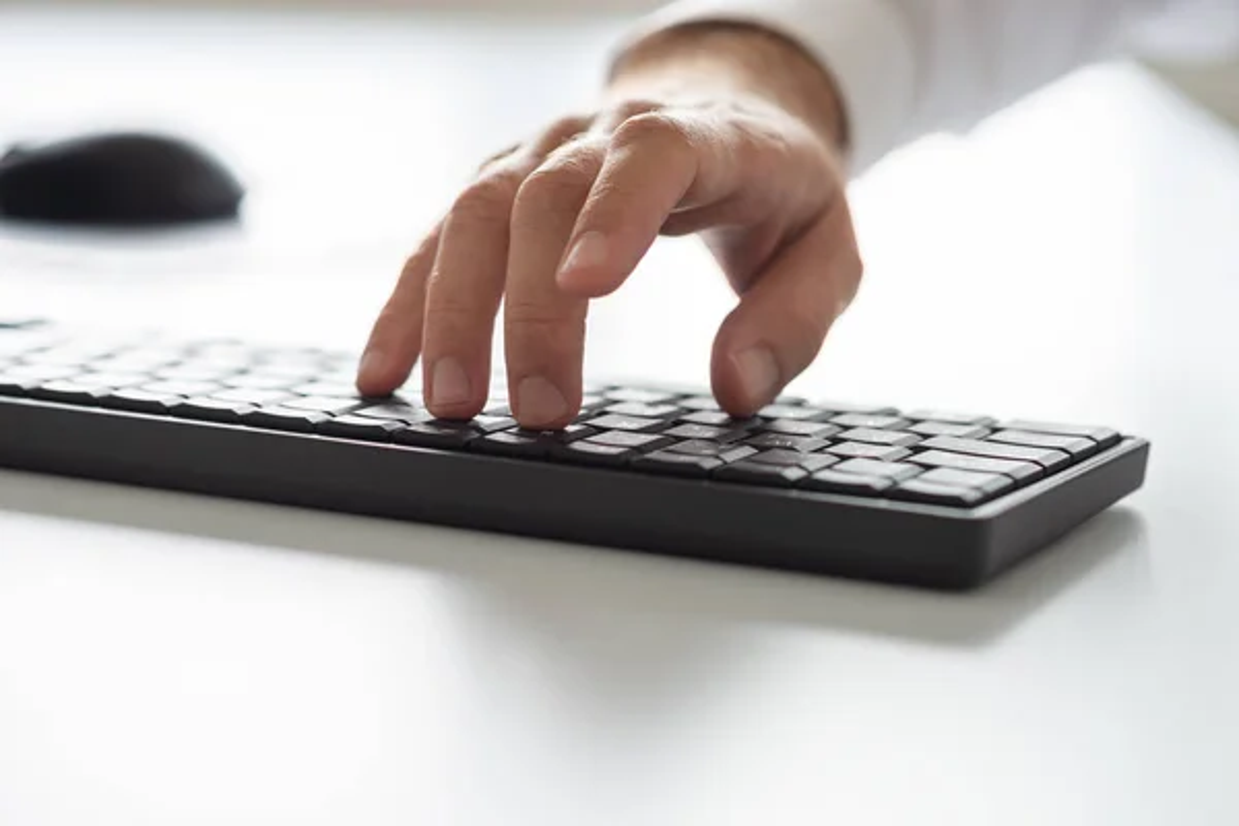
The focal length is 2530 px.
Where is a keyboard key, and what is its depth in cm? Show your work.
Position in the image: (1002, 451)
Edge pixels: (926, 442), (1070, 461)
Size in pixels = √((1070 − 926)² + (461 − 442)²) = 145 px
Actual size ≈ 3.0 cm
Distance = focal length × actual size ÷ size in pixels = 2530 × 3.0 ÷ 145 = 52.3 cm
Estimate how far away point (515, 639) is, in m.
0.46
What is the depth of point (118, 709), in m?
0.42
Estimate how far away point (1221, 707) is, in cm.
43.4
